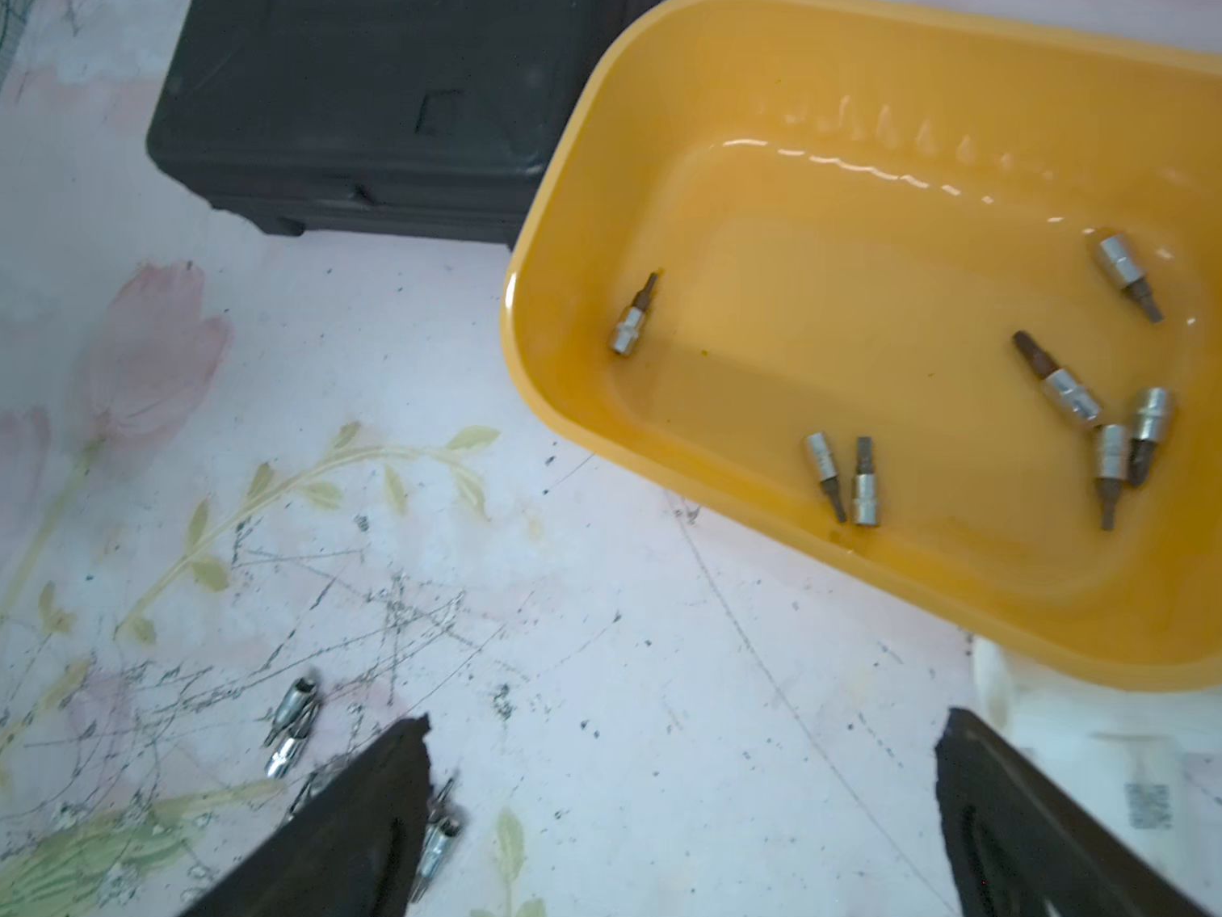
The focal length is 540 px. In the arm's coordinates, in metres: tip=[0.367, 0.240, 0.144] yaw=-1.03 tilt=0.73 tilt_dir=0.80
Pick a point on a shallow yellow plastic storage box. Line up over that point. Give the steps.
Shallow yellow plastic storage box: at (864, 166)
Going straight down, the gripper lands at: (752, 649)
Gap right in the image: about 0.054 m
Gap up in the image: about 0.183 m
Image right, in the arm's axes = (cos(yaw), sin(yaw)) = (cos(-1.03), sin(-1.03)) = (0.515, -0.857)
Image up, in the arm's axes = (-sin(yaw), cos(yaw)) = (0.857, 0.515)
Move = gap right * image right + gap up * image up = 0.054 * (0.515, -0.857) + 0.183 * (0.857, 0.515) = (0.185, 0.048) m
Goal = tip + move = (0.367, 0.240) + (0.185, 0.048) = (0.552, 0.288) m
Length of the move = sqrt(0.185^2 + 0.048^2) = 0.191 m
Lined up already (within 0.02 m)? 0.191 >= 0.02, so no
